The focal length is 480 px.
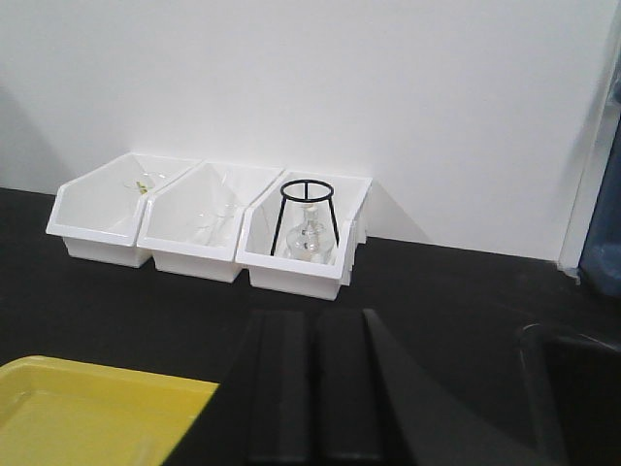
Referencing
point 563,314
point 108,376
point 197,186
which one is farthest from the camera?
point 197,186

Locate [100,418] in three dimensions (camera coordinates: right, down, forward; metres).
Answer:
(-0.215, 0.204, 0.494)

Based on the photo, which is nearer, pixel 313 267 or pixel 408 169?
pixel 313 267

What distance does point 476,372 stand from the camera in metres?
0.56

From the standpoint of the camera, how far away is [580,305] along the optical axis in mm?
679

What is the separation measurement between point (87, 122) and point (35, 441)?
0.62 meters

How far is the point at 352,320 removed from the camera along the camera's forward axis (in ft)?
0.35

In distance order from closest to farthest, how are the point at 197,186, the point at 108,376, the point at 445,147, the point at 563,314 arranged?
1. the point at 108,376
2. the point at 563,314
3. the point at 445,147
4. the point at 197,186

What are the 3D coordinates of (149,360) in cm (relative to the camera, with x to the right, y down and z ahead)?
(-19.1, 16.8, 57.3)

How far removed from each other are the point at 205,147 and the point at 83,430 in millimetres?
524

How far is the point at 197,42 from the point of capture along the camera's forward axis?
795mm

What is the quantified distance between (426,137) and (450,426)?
728mm

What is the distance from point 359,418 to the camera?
0.257ft

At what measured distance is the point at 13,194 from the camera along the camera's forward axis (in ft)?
3.35

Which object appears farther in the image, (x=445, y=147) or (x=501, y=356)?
(x=445, y=147)

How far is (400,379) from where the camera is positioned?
0.277 feet

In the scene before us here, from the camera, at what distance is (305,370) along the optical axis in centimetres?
8.8

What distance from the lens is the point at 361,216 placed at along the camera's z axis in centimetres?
79.7

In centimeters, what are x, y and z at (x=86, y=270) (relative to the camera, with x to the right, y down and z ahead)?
(-35.0, 8.0, 75.4)

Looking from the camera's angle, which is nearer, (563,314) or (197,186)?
(563,314)

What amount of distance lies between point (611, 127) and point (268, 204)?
0.50 m

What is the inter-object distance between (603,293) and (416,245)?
281 millimetres

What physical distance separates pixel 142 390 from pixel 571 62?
68.6cm
